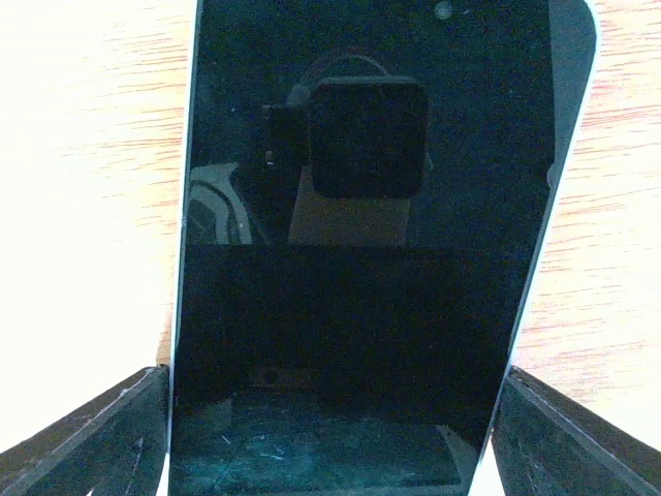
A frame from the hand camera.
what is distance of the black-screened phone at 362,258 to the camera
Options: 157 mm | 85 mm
85 mm
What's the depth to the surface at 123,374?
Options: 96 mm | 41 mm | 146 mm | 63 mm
96 mm
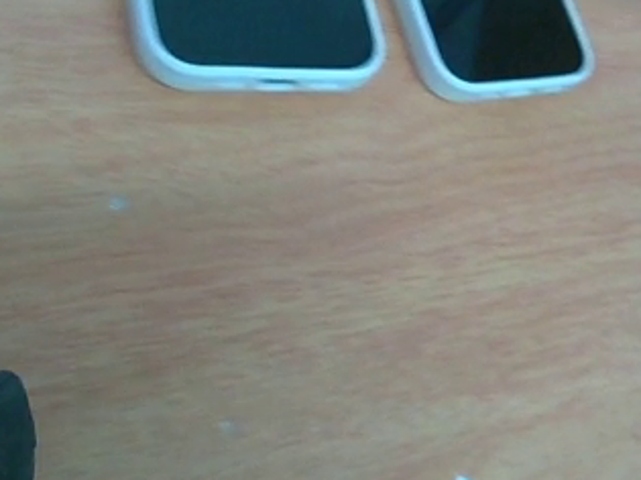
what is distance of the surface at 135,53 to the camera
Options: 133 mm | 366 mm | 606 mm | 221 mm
221 mm
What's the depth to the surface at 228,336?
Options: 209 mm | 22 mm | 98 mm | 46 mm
209 mm
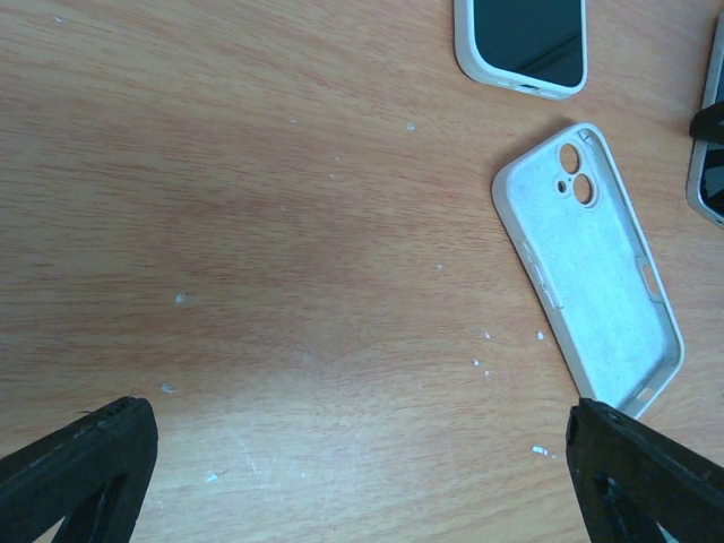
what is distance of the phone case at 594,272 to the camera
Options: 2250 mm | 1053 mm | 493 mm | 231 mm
231 mm
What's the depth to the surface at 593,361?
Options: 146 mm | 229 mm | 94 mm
229 mm
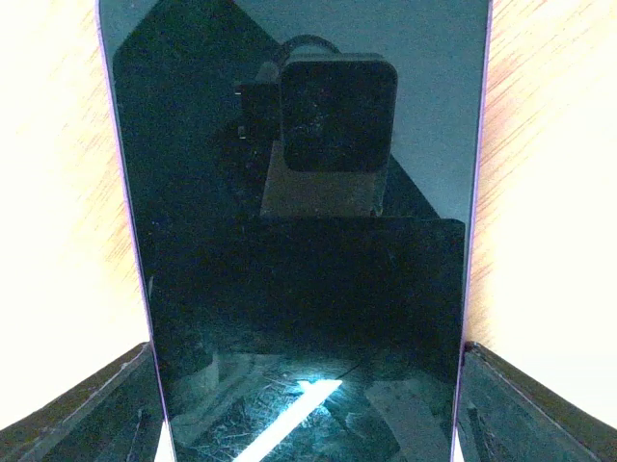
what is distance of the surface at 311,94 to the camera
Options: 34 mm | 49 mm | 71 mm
71 mm
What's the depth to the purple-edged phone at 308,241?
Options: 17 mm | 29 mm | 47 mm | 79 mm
79 mm
